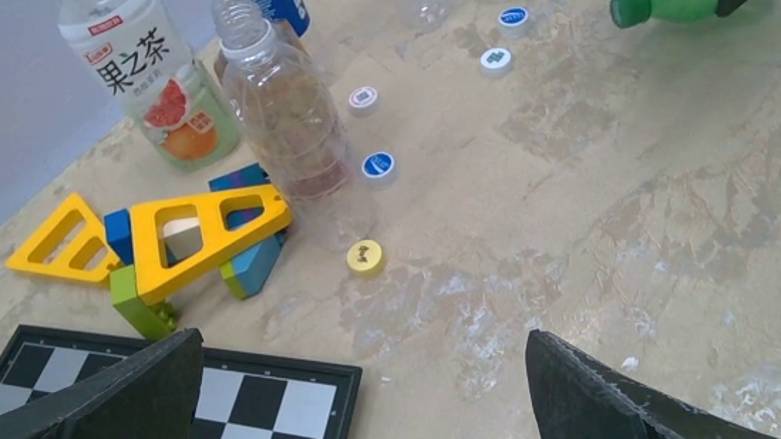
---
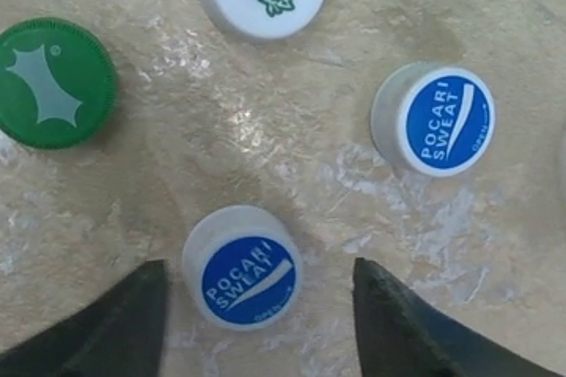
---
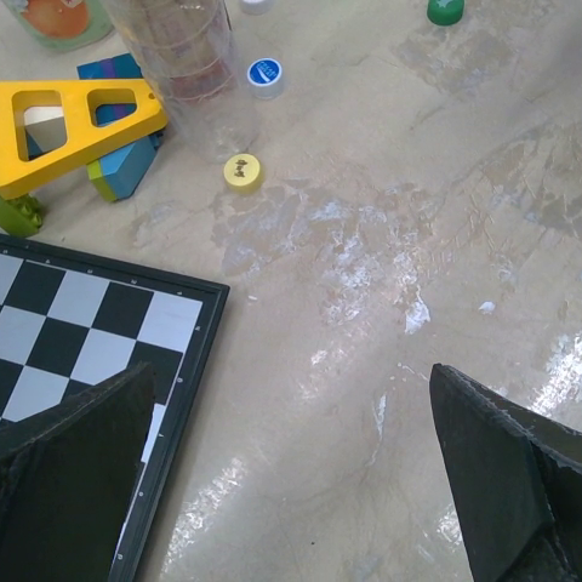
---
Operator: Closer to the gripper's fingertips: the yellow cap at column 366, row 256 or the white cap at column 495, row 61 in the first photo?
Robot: The yellow cap.
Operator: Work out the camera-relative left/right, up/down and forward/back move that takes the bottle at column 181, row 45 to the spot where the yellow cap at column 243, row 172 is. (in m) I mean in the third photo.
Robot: Right: 0.020m, down: 0.047m, forward: 0.096m.
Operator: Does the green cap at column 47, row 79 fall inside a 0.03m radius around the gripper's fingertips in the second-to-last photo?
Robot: No.
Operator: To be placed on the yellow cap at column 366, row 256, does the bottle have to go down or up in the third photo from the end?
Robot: Down.
